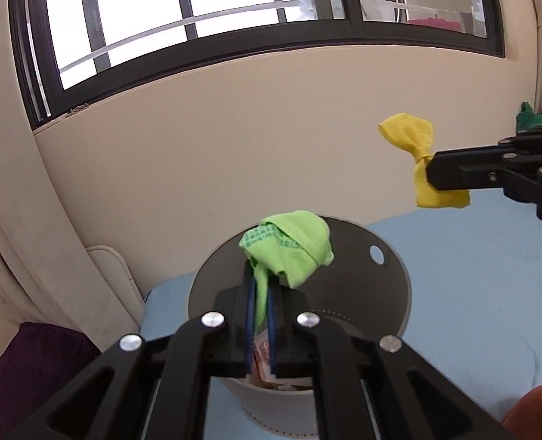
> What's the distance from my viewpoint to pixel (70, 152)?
46.4 centimeters.
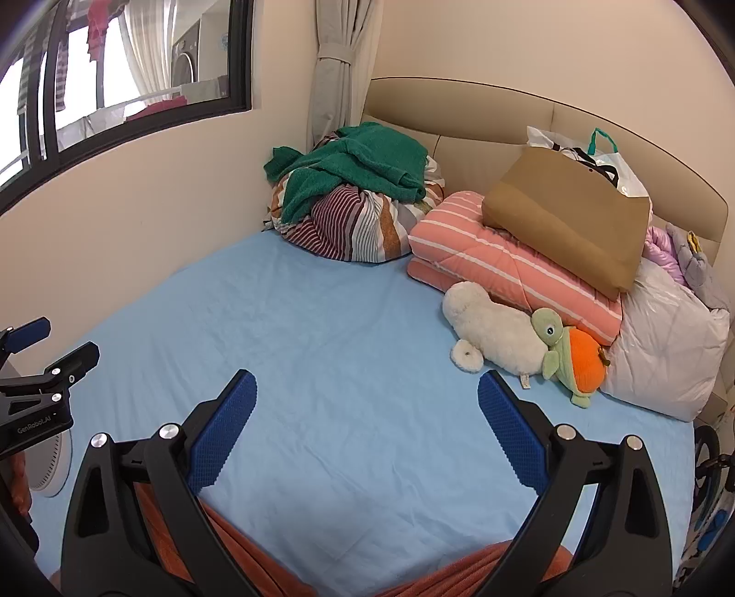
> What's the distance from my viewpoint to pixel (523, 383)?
52.2 centimeters.
